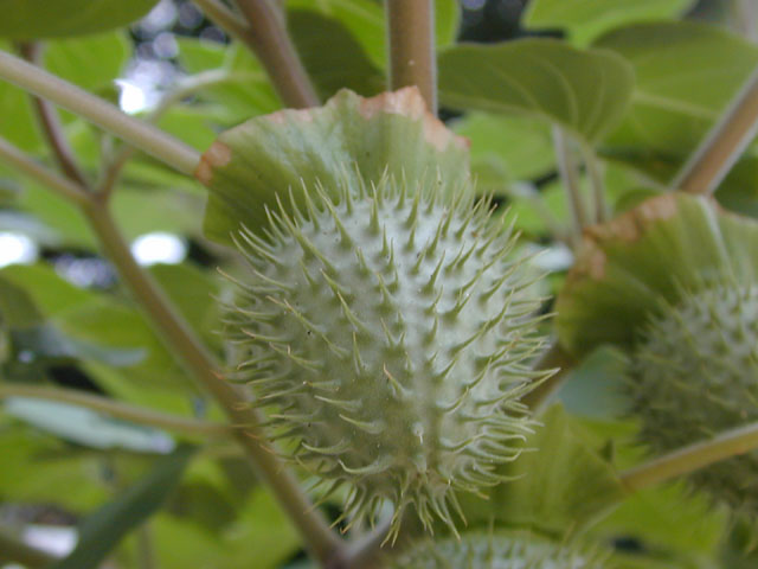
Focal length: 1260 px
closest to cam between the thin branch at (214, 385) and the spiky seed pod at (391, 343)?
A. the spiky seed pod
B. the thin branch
A.
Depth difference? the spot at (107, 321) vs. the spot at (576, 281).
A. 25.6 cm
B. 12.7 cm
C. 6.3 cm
C.
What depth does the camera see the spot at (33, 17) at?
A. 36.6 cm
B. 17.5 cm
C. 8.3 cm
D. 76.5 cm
B.
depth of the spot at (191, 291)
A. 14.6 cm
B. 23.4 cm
B.
